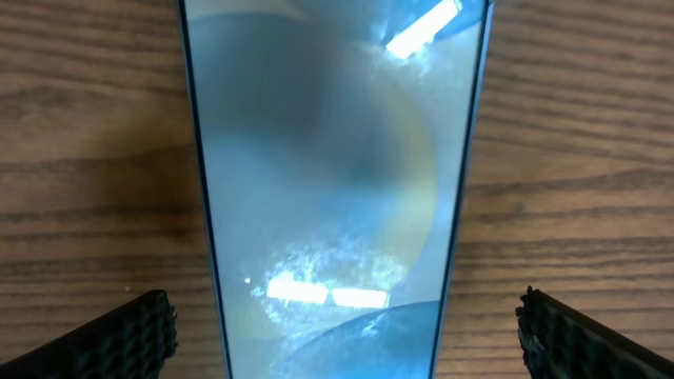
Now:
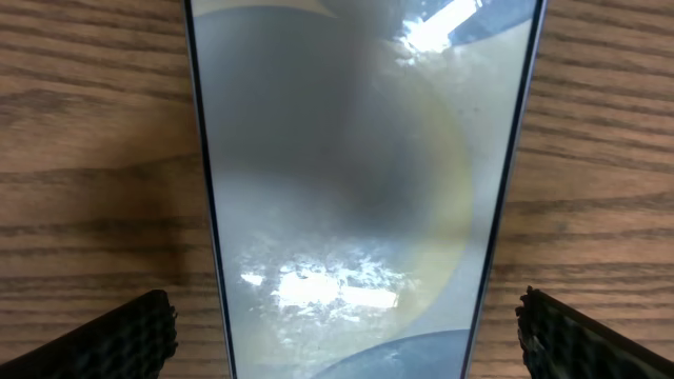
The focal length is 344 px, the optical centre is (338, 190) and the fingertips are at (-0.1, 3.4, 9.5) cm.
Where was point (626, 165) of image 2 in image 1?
[571, 151]
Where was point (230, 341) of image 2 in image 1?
[222, 319]
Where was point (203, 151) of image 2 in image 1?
[198, 147]
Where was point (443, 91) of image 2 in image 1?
[407, 85]
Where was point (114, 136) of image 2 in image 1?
[115, 128]
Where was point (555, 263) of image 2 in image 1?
[515, 240]
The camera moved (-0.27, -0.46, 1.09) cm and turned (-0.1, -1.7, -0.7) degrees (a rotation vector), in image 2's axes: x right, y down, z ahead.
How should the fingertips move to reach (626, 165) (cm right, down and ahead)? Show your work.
Same point in image 1: (571, 151)
Lens distortion: small
Without the rotation = (571, 151) rotated by (0.1, 1.7, 0.7) degrees = (587, 153)
Parallax in x = 587 − 626 = -39 px
Pixels from centre = 587 − 338 = 249 px
Depth = (focal length × move right − pixels from centre × move ahead) ÷ parallax = (344 × (-0.27) − 249 × 1.09) ÷ (-39) = (-92.88 − 271.41) ÷ (-39) = -364.29 ÷ (-39) = 9.3 cm
Right of the camera = (x − centre x) × depth ÷ focal length = (626 − 338) × 9.3 ÷ 344 = 7.8 cm
Down from the camera = (y − centre y) × depth ÷ focal length = (165 − 190) × 9.3 ÷ 344 = -0.7 cm
From the fingertips = (right, down, depth) − fingertips = (7.8, -0.7, 9.3) − (-0.1, 3.4, 9.5) = (7.9, -4.1, -0.2) cm
Between the fingers? no
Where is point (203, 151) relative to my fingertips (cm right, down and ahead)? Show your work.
Same point in image 1: (198, 147)
Lens distortion: small
Without the rotation = (198, 147) rotated by (0.1, 1.7, 0.7) degrees = (210, 145)
Parallax in x = 210 − 203 = 7 px, too small to triangulate
Depth ≈ 8.3 cm
Right of the camera = (x − centre x) × depth ÷ focal length = (203 − 338) × 8.3 ÷ 344 = -3.3 cm
Down from the camera = (y − centre y) × depth ÷ focal length = (151 − 190) × 8.3 ÷ 344 = -0.9 cm
From the fingertips = (right, down, depth) − fingertips = (-3.3, -0.9, 8.3) − (-0.1, 3.4, 9.5) = (-3.2, -4.3, -1.2) cm
Between the fingers? no
